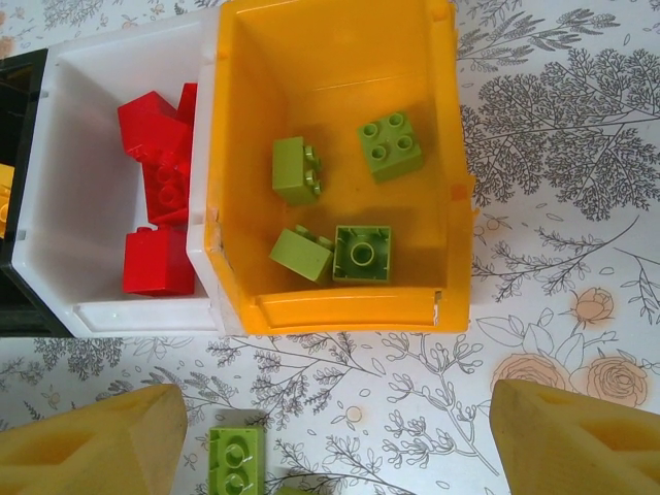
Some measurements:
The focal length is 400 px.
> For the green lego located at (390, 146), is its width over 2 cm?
yes
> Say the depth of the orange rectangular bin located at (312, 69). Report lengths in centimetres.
25.8 cm
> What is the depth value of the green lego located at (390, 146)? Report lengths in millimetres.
238 mm
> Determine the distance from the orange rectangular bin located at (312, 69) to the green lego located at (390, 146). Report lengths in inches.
2.9 in
